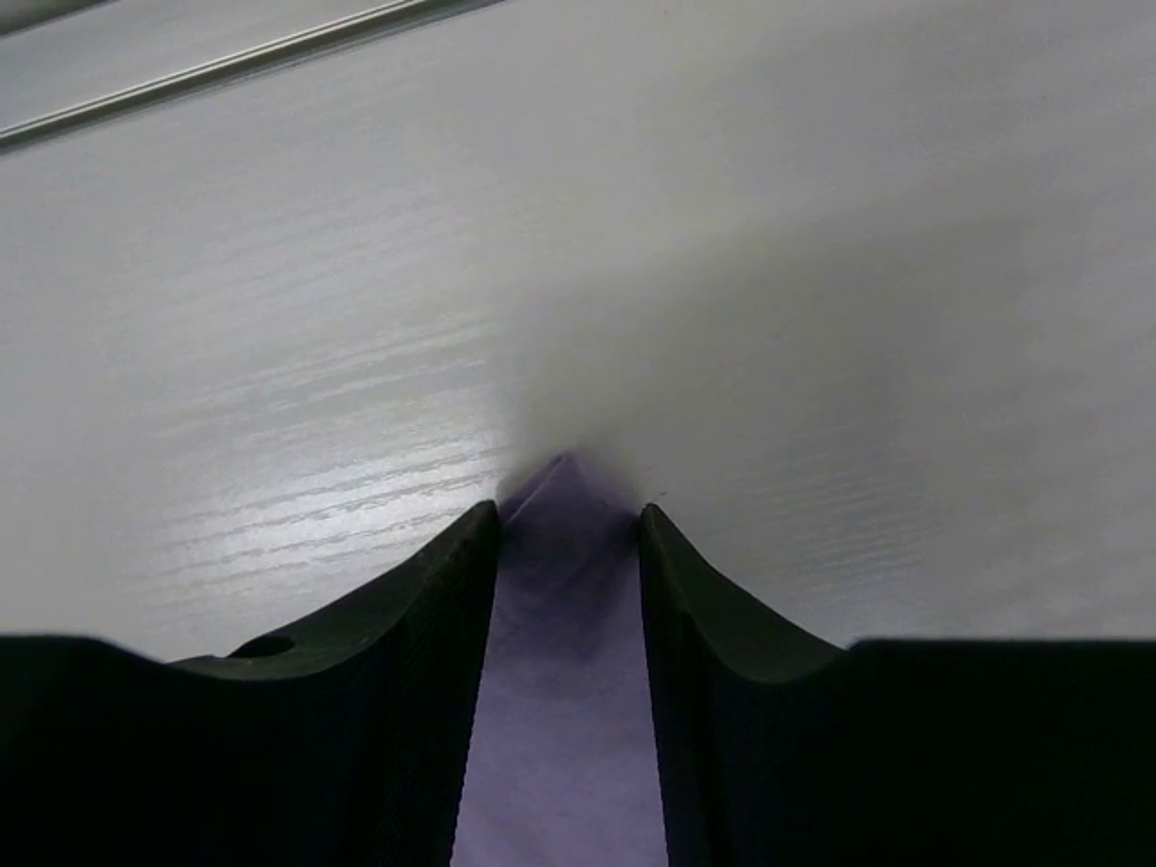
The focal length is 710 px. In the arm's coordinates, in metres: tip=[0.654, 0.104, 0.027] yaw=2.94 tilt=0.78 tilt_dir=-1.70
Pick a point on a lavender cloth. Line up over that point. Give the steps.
Lavender cloth: at (564, 766)
Going straight down, the gripper lands at: (567, 518)
Gap right in the picture ~ 0.000 m
Gap up in the picture ~ -0.058 m
Picture right, in the arm's axes = (cos(yaw), sin(yaw)) = (cos(2.94), sin(2.94)) = (-0.980, 0.200)
Picture up, in the arm's axes = (-sin(yaw), cos(yaw)) = (-0.200, -0.980)
Move = gap right * picture right + gap up * picture up = 0.000 * (-0.980, 0.200) + (-0.058) * (-0.200, -0.980) = (0.012, 0.057) m
Goal = tip + move = (0.654, 0.104) + (0.012, 0.057) = (0.666, 0.161) m
Distance to move = sqrt(0.012**2 + 0.057**2) = 0.058 m
Lined up before the move (within 0.02 m)? 0.058 >= 0.02, so no
